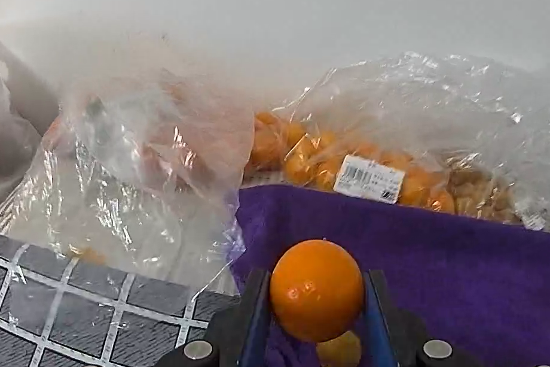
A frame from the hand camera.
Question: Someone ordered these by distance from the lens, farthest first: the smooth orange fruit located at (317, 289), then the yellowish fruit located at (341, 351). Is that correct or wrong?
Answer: wrong

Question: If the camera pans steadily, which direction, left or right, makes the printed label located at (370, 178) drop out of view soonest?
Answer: left

